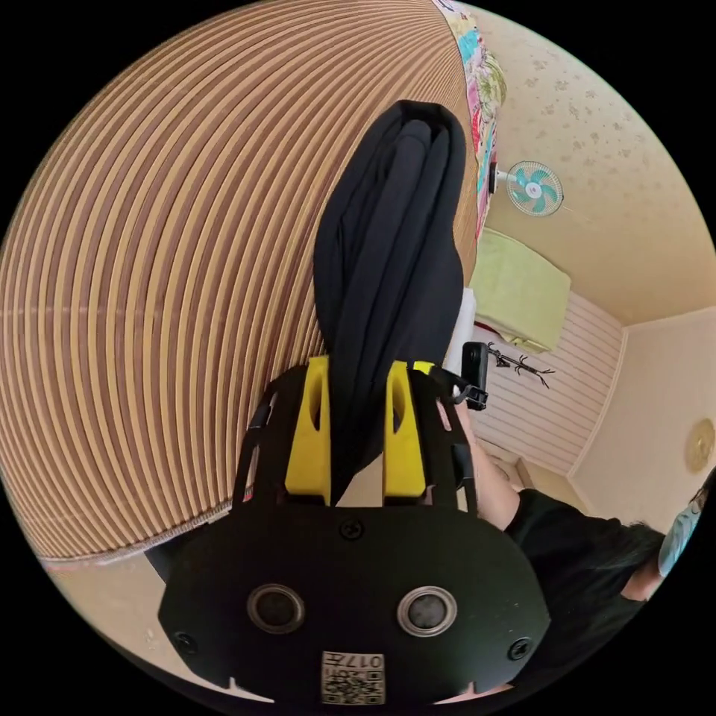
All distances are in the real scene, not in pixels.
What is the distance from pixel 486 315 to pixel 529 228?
3.388 ft

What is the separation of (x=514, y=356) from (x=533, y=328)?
1.473ft

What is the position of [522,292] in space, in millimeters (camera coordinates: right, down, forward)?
(1740, -796, 1799)

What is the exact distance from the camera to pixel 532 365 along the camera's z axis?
2104mm

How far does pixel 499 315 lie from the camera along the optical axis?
192.9 centimetres

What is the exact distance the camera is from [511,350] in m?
2.185

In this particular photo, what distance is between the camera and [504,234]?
1.676 metres

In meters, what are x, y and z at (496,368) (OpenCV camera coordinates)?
(1.671, 0.033, 2.301)

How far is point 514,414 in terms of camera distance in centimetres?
229.5

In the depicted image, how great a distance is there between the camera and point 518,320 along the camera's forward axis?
6.164 feet

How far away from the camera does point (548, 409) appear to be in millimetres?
2076

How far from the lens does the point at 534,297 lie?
69.58 inches

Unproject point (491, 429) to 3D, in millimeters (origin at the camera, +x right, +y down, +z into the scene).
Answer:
(1757, 869, 2465)

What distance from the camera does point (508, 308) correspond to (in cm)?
188.5

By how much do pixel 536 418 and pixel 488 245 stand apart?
7.358ft
